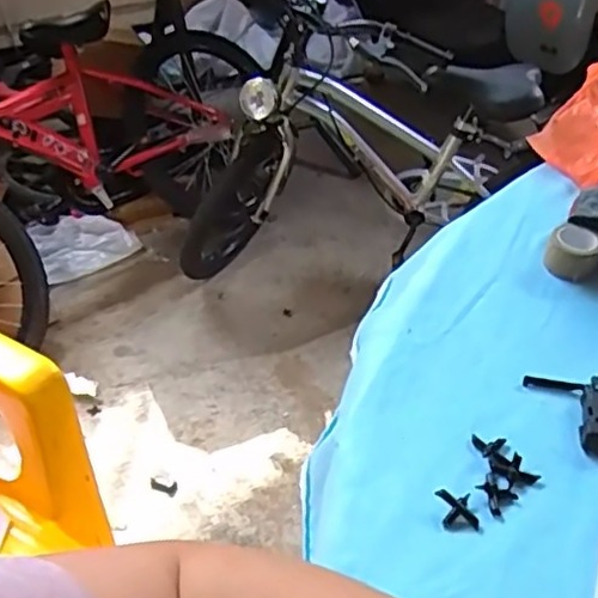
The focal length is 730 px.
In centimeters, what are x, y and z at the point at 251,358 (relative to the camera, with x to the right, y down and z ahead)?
(-10.7, 13.4, 164.9)

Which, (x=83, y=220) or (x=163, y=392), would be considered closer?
(x=163, y=392)

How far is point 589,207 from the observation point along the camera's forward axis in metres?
0.546

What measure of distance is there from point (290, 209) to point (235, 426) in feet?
2.726

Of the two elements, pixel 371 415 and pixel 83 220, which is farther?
pixel 83 220

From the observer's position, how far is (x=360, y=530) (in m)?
0.379

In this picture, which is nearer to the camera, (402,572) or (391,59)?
(402,572)

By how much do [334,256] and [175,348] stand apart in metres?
0.507

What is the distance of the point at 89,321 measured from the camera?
1735 millimetres

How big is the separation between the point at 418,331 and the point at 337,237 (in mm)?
1527

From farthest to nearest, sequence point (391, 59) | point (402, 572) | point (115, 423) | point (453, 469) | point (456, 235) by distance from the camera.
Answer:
point (115, 423) → point (391, 59) → point (456, 235) → point (453, 469) → point (402, 572)

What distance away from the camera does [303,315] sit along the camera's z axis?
1.773 m

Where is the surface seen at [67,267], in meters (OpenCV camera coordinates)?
(-0.586, -0.079, 1.876)

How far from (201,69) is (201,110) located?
0.623m

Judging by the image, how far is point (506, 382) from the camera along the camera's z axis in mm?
452

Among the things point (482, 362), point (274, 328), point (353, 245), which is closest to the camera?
point (482, 362)

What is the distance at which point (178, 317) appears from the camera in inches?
69.29

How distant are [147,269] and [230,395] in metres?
0.490

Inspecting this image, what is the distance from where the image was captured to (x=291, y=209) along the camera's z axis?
2134mm

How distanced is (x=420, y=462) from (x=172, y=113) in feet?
6.092

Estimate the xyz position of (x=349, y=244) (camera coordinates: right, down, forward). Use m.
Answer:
(0.137, -0.146, 1.973)

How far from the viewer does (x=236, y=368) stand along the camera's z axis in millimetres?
1631

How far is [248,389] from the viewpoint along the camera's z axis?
1.572 m
